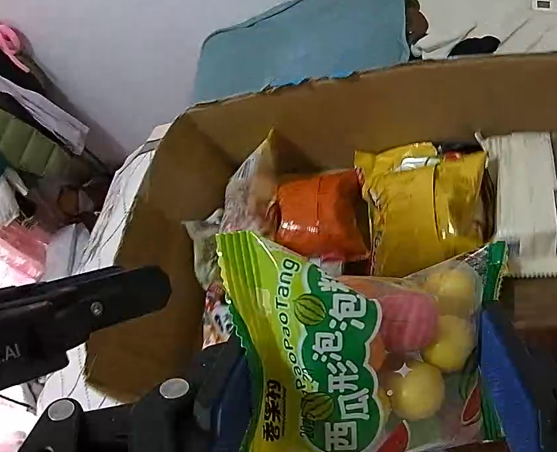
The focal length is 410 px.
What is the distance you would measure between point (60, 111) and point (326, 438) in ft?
6.505

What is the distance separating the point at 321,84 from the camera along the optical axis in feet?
0.951

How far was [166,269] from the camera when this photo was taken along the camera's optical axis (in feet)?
1.156

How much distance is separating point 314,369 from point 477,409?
5.0cm

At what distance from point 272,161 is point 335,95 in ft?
0.282

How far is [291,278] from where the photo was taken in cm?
9.9

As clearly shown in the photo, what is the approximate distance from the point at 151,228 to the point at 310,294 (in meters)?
0.272

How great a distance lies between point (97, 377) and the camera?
277 mm

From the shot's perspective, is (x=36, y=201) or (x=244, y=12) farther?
(x=36, y=201)

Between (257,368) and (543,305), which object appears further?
(543,305)

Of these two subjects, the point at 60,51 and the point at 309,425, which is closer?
the point at 309,425

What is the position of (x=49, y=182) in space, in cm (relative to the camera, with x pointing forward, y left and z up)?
(178.6, 114.0, 18.5)

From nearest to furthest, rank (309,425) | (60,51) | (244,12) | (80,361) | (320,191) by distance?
(309,425) → (320,191) → (80,361) → (244,12) → (60,51)

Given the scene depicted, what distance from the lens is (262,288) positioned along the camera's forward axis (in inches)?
3.90

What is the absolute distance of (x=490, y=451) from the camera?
199 millimetres

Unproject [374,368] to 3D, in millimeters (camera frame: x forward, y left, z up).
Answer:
(95, -22, -35)

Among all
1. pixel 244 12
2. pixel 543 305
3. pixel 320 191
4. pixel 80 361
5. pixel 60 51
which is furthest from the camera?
pixel 60 51

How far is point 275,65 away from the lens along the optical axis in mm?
1086

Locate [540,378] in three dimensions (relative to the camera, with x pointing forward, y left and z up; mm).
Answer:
(68, -51, -33)

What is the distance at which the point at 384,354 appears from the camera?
95 mm

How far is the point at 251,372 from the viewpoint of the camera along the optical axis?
3.73 inches

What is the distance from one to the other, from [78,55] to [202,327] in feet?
5.360

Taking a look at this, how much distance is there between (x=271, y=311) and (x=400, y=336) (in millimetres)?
32
